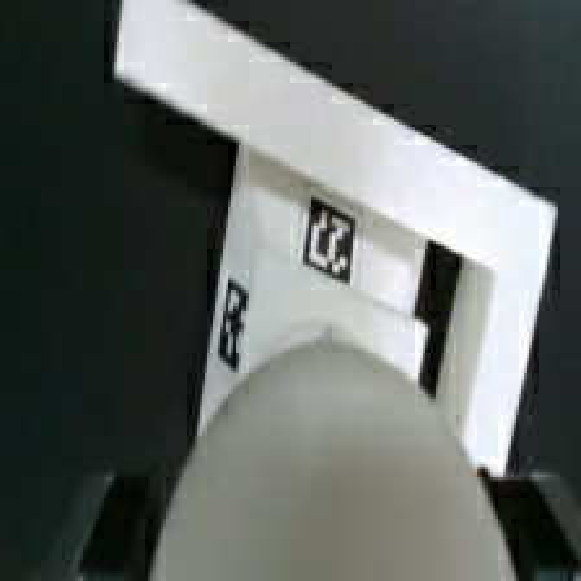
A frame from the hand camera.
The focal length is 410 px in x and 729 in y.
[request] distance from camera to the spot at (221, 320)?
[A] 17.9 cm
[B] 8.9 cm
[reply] [A]
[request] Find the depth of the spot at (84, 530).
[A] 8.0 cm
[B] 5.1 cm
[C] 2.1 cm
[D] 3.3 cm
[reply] [A]
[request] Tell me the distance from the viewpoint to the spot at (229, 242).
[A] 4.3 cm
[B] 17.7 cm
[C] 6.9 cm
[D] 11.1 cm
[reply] [B]
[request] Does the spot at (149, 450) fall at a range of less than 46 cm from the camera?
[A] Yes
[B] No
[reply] [A]
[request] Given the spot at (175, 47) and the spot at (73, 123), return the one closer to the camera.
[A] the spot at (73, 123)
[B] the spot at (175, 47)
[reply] [B]
